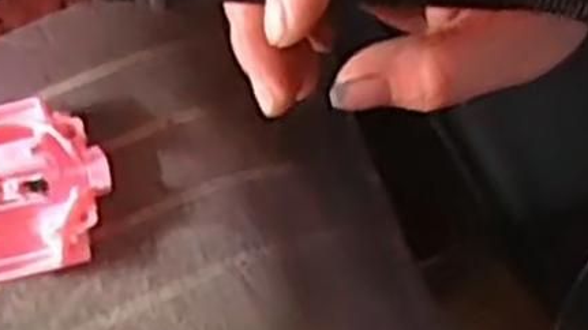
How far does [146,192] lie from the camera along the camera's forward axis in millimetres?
330

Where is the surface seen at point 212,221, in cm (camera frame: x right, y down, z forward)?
(-2.5, 1.7, 32.8)

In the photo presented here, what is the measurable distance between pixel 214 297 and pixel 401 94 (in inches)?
3.23

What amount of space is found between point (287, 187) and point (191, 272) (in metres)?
0.043

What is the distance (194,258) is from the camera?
0.324m

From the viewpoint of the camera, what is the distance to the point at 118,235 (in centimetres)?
32.9

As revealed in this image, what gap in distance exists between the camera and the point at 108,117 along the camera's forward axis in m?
0.339

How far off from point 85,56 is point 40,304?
3.17 inches

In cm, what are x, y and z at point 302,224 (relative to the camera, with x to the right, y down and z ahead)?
(0.3, 1.9, 33.9)

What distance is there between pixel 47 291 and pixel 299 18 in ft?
0.389

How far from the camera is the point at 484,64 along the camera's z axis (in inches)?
11.83

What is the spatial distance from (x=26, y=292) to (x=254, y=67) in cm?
9.6

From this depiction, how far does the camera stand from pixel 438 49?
29.4cm

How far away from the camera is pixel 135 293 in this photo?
322mm

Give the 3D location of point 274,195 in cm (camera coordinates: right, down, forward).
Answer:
(-0.6, 1.0, 33.9)

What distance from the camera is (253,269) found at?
1.061ft

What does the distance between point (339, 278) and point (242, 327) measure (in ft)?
0.121

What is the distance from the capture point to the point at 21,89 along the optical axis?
349 millimetres
